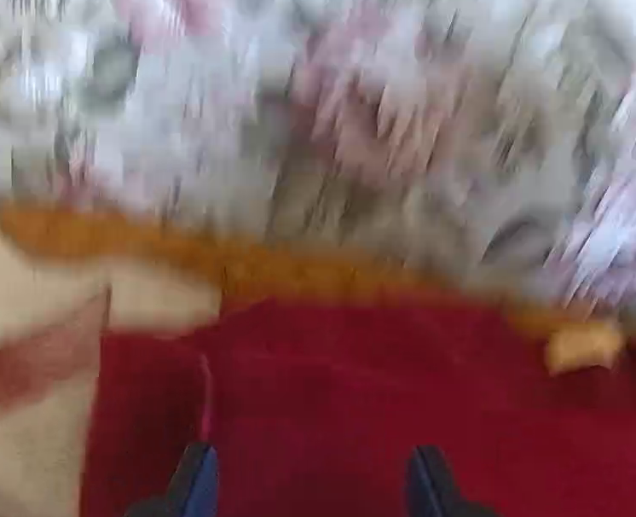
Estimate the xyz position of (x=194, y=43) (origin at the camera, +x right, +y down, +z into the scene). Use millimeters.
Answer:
(-58, -105, 234)

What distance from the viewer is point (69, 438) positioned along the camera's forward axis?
0.511 ft

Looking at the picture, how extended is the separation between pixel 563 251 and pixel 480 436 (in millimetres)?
134

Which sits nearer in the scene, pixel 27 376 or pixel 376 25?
pixel 27 376

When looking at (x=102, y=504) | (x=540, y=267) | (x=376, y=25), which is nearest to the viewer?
(x=102, y=504)

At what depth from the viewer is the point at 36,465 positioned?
0.14 meters

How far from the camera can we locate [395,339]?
201mm

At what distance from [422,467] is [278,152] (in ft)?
0.59

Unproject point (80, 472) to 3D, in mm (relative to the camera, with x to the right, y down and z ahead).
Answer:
(-77, 66, 146)

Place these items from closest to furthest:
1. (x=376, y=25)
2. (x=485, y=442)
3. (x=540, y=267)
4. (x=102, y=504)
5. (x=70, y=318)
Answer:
(x=102, y=504)
(x=485, y=442)
(x=70, y=318)
(x=376, y=25)
(x=540, y=267)

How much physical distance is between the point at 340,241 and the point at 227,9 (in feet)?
0.42

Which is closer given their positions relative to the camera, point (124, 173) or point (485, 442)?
point (485, 442)

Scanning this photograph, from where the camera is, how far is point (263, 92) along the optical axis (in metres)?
0.24

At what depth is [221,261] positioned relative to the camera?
24.9cm

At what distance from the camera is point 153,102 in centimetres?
24.2

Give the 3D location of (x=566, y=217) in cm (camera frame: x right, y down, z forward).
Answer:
(12.9, -2.5, 25.3)

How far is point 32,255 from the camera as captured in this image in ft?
0.73

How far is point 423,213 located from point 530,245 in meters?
0.06

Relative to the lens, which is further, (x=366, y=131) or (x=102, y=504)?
(x=366, y=131)

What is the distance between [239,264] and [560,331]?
0.538 ft

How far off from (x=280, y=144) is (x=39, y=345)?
0.460 ft

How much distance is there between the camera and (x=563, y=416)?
189 millimetres

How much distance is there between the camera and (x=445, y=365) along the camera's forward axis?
0.643ft
